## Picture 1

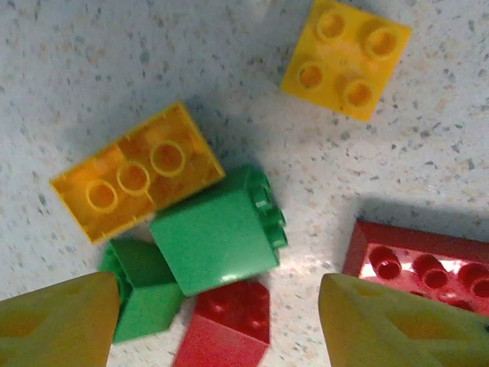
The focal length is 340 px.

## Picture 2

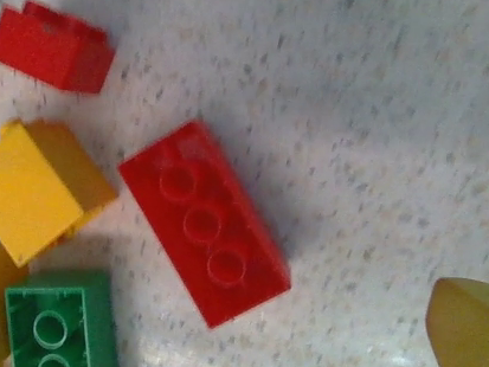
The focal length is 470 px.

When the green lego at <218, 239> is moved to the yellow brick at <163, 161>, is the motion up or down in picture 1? up
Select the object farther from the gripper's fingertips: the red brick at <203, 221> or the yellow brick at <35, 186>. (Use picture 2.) yellow brick
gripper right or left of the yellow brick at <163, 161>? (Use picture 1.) right
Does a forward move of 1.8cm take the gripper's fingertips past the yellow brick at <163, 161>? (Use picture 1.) No.
